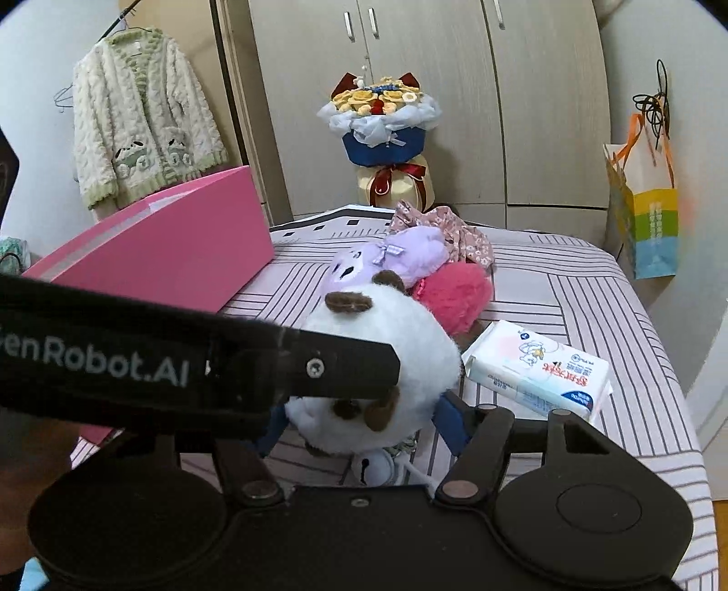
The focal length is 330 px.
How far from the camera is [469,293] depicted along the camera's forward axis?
21.1 cm

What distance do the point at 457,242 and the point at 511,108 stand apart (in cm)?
77.8

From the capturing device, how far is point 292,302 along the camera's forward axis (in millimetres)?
298

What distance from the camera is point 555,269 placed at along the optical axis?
0.29 meters

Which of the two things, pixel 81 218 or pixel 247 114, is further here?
pixel 81 218

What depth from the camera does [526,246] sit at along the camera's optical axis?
1.096 ft

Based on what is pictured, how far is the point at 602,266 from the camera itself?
11.09 inches

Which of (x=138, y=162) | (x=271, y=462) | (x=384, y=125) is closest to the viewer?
(x=271, y=462)

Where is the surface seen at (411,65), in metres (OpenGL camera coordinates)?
(0.141, 0.701, -0.751)

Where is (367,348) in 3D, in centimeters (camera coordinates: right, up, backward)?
(0.2, -0.9, -9.9)

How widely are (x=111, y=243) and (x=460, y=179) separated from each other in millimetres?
934

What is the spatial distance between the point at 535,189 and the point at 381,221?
0.68 m

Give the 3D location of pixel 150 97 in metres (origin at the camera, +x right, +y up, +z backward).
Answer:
(-0.705, 0.744, -0.808)

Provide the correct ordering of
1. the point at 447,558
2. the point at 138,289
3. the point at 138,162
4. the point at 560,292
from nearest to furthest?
1. the point at 447,558
2. the point at 138,289
3. the point at 560,292
4. the point at 138,162

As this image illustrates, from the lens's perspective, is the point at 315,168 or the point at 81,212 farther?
the point at 81,212

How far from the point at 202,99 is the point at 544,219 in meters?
1.22

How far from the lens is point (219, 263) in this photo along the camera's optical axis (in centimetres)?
29.3

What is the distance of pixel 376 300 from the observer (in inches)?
4.96

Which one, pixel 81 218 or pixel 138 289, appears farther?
pixel 81 218

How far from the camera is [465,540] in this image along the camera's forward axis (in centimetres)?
4.4

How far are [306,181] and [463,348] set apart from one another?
3.185ft

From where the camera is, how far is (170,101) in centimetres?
88.2

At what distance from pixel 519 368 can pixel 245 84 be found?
1.32 metres
